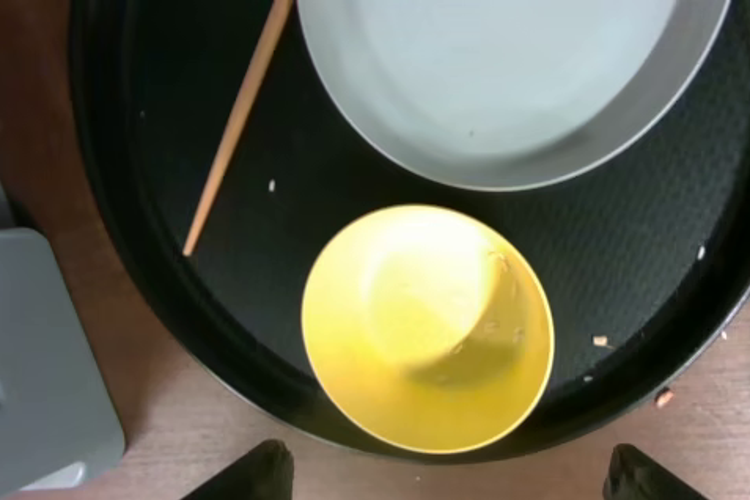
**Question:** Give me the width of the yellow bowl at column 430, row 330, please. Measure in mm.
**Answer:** 124

